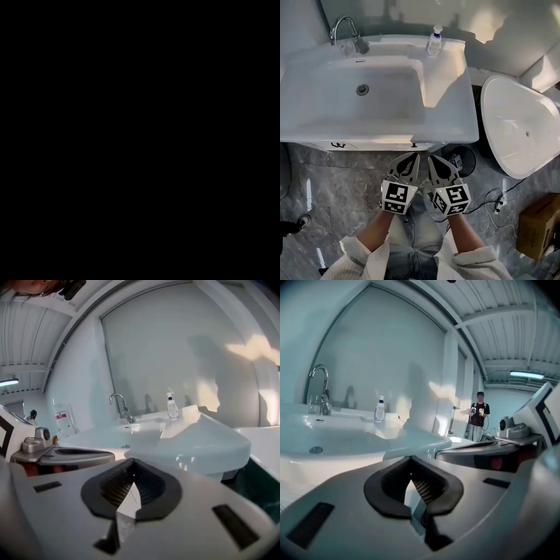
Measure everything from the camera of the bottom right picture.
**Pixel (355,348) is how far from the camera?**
Roughly 0.42 metres.

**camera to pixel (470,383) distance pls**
Roughly 1.77 metres.

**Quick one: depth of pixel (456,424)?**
Roughly 1.98 metres.

